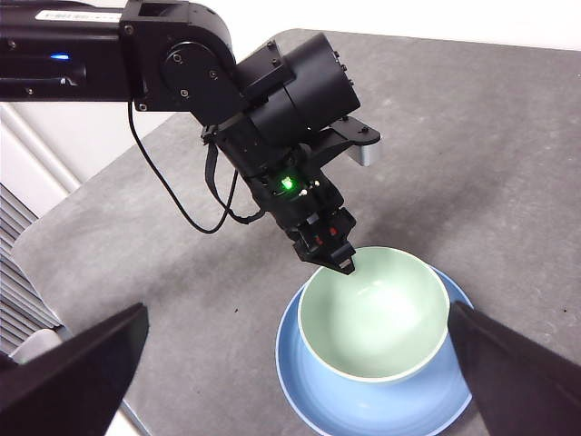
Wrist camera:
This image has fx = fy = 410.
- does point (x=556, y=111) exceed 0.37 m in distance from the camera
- yes
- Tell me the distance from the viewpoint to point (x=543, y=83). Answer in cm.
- 60.8 cm
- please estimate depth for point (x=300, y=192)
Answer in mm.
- 330 mm
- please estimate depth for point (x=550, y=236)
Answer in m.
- 0.442 m
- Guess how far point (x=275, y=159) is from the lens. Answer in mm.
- 310 mm
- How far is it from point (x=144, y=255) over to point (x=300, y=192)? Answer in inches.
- 14.4 in
